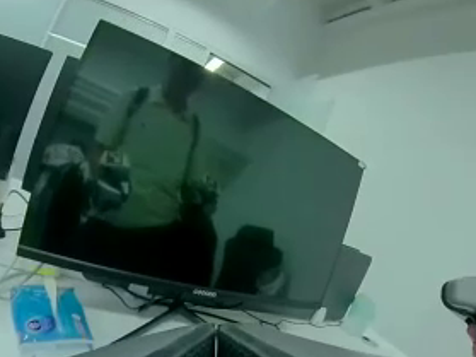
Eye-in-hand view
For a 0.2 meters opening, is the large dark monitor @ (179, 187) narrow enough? no
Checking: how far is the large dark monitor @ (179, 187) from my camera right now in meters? 0.397
